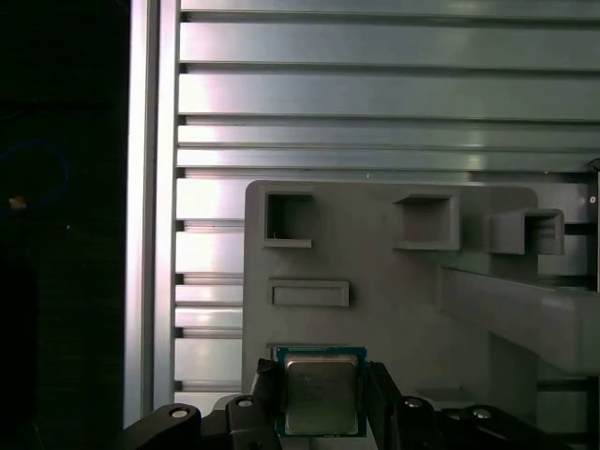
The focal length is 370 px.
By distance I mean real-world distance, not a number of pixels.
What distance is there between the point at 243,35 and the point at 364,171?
139mm

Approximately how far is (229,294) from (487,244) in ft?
0.64

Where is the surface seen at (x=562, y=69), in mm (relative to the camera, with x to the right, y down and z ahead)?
(204, -124, 284)

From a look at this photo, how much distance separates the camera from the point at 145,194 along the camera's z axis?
27.6 centimetres

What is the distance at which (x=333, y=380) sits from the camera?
147 millimetres

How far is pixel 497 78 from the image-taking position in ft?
0.93

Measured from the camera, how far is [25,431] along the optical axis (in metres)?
1.11

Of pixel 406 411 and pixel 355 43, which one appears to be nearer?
pixel 406 411

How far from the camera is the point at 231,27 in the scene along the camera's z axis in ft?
0.92

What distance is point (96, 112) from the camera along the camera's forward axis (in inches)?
44.72

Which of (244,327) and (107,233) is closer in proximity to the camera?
(244,327)

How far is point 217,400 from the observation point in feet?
0.89

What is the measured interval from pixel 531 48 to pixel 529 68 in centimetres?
1.6

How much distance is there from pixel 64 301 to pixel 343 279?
1149 mm

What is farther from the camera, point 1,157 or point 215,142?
point 1,157

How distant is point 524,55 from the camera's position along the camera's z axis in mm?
284

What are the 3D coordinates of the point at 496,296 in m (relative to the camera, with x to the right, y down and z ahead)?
(0.102, 0.035, 0.192)

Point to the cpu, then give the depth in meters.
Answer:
(321, 399), 0.146 meters
